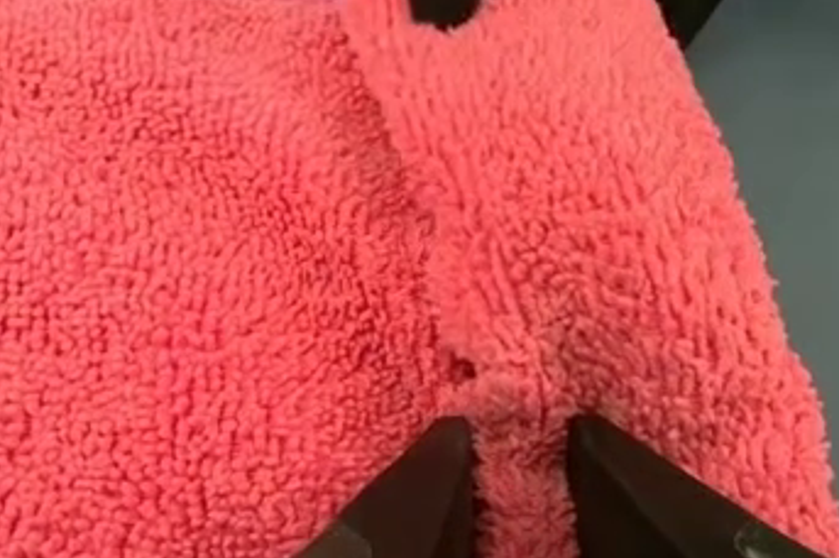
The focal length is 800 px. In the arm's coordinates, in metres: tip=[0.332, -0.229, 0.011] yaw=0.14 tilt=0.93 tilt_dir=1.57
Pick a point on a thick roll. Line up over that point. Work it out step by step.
Thick roll: at (576, 241)
Where the gripper would land: (520, 457)
Error right in the picture ≈ 0.006 m
Error up in the picture ≈ 0.027 m
Picture right, in the arm's axes = (cos(yaw), sin(yaw)) = (cos(0.14), sin(0.14)) = (0.990, 0.140)
Picture up, in the arm's axes = (-sin(yaw), cos(yaw)) = (-0.140, 0.990)
Move = error right × picture right + error up × picture up = 0.006 × (0.990, 0.140) + 0.027 × (-0.140, 0.990) = (0.002, 0.028) m
New position = tip + move = (0.332, -0.229) + (0.002, 0.028) = (0.334, -0.201) m
Length of the move = √(0.002² + 0.028²) = 0.028 m
Lined up before the move (within 0.02 m)? 0.028 ≥ 0.02, so no
